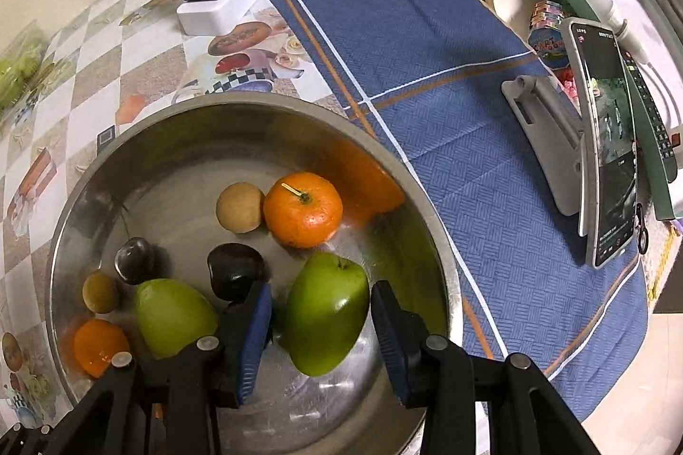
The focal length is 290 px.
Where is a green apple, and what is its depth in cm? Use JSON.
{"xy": [324, 310], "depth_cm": 10.2}
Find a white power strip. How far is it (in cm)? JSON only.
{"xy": [225, 2], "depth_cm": 17.7}
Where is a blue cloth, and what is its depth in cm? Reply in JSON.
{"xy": [415, 30], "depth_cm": 19.4}
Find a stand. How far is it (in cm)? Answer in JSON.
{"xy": [554, 148], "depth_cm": 15.7}
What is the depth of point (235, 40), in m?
0.199
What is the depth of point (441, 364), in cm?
6.5
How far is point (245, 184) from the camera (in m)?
0.145
